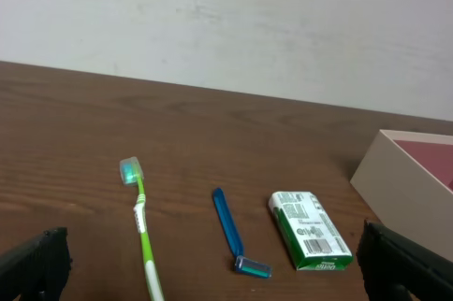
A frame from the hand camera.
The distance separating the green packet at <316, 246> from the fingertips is 23.2 centimeters.
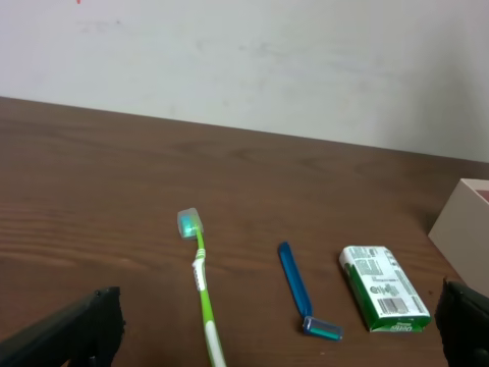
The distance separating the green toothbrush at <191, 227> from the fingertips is 26.4 centimeters.
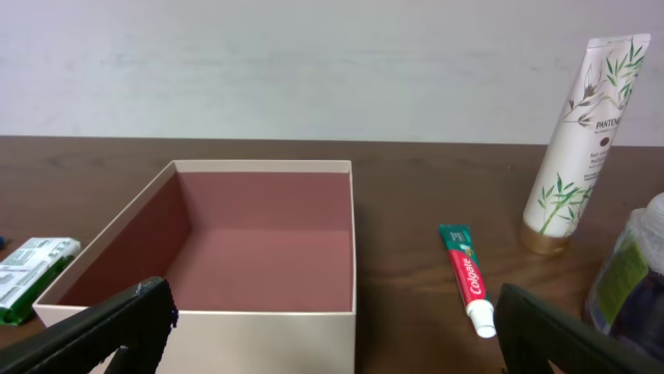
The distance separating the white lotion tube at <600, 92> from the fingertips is 30.2 centimeters.
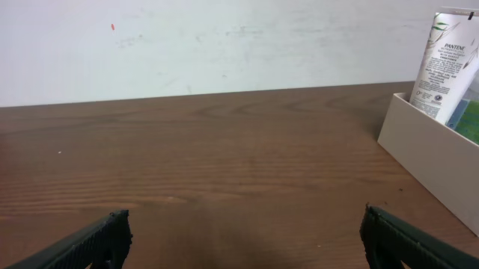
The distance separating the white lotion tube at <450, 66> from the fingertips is 34.5 centimeters.
